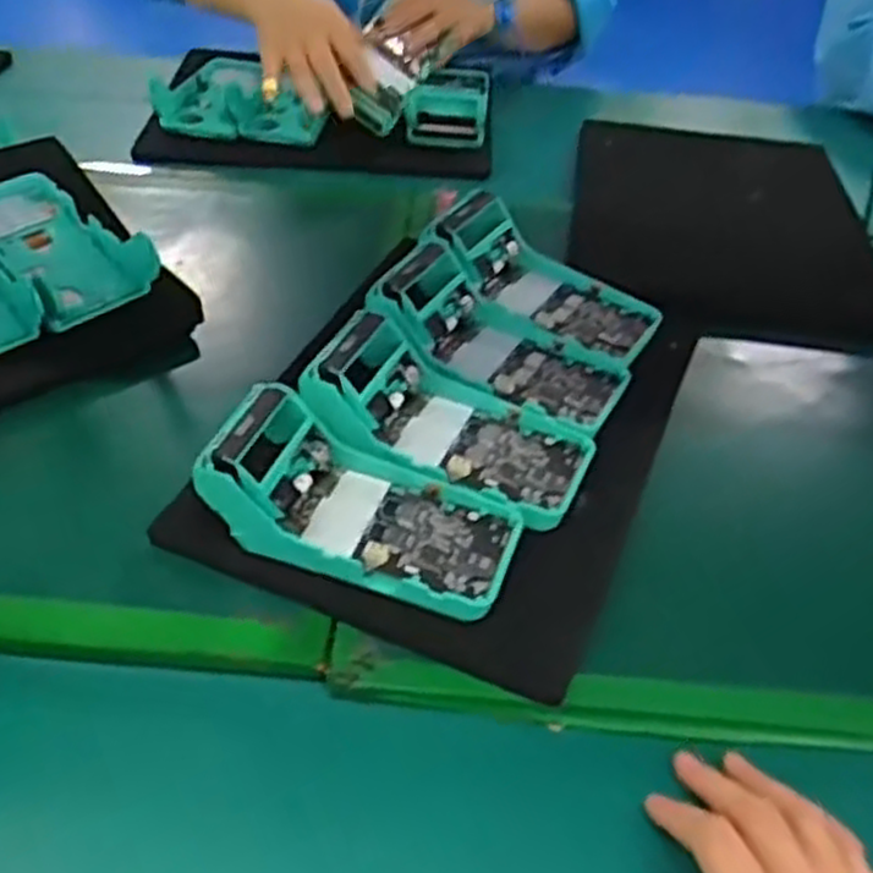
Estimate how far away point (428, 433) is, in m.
0.529
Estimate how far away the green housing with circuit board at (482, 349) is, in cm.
60.8
